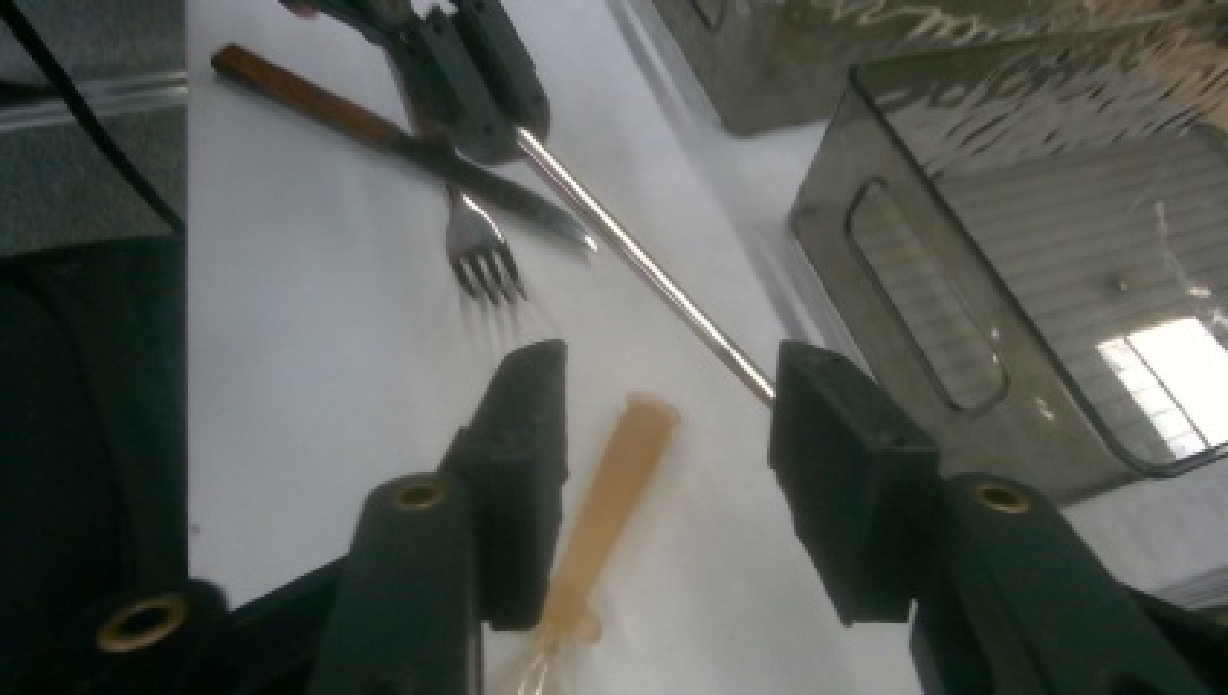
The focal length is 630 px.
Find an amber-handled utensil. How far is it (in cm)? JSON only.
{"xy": [569, 624], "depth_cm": 18.2}
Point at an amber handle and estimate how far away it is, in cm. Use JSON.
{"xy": [262, 76], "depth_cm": 28.5}
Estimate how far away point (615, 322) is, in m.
0.25
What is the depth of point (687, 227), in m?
0.27
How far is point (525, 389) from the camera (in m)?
0.09
